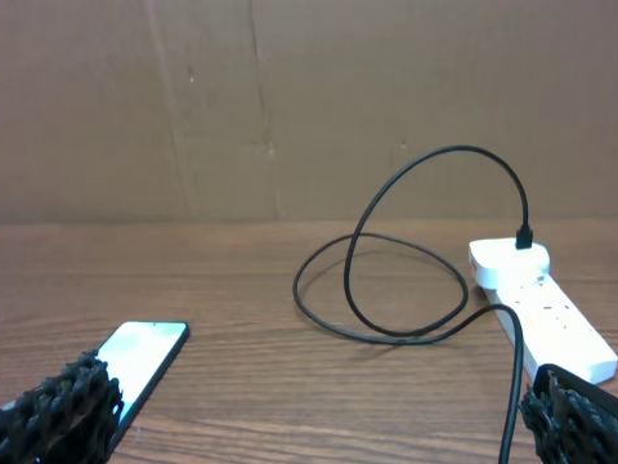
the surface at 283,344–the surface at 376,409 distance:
11.2 cm
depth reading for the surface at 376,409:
31.3 cm
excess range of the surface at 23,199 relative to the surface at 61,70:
12.3 cm
